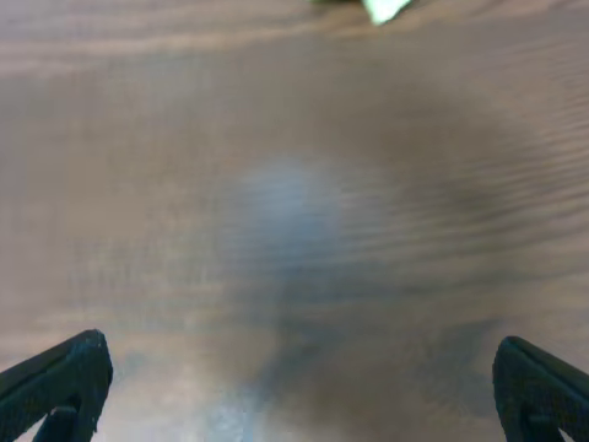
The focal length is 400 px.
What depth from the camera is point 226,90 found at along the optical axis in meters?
0.23

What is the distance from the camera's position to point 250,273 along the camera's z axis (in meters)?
0.19

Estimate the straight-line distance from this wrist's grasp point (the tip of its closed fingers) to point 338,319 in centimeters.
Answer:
8.5

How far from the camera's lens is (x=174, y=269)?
0.626ft

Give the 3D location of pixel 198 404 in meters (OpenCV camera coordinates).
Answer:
(-0.040, 0.077, 0.167)

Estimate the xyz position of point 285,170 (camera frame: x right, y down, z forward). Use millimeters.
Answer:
(-5, -27, 208)

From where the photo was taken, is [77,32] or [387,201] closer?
[387,201]

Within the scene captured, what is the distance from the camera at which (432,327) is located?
17.4 cm

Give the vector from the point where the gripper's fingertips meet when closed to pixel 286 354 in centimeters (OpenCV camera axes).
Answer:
(-0.4, 2.3, 7.8)

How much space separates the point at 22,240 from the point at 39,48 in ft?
0.44

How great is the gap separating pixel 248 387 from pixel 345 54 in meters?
0.19

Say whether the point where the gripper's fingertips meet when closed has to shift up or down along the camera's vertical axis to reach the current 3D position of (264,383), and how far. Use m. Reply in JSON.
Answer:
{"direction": "down", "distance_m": 0.034}

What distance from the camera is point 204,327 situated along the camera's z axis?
0.18 m

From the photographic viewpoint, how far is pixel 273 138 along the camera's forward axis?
21.6cm

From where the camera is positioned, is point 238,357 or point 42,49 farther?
point 42,49

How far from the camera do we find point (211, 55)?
0.797ft

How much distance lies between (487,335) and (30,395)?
0.544 feet

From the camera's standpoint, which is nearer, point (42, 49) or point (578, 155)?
point (578, 155)

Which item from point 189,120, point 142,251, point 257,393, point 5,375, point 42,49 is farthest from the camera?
point 42,49

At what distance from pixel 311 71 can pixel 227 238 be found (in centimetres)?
11.2

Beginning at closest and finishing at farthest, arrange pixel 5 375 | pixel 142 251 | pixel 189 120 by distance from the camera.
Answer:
1. pixel 5 375
2. pixel 142 251
3. pixel 189 120

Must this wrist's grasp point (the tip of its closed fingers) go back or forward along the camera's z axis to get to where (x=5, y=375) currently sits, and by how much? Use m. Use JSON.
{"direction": "back", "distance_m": 0.025}

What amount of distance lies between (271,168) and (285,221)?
3.1cm

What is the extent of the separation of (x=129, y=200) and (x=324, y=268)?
10.7 cm

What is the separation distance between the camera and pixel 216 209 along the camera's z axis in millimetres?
202

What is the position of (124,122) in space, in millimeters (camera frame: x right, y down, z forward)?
(-97, -56, 227)

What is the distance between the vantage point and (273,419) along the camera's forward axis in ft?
0.54
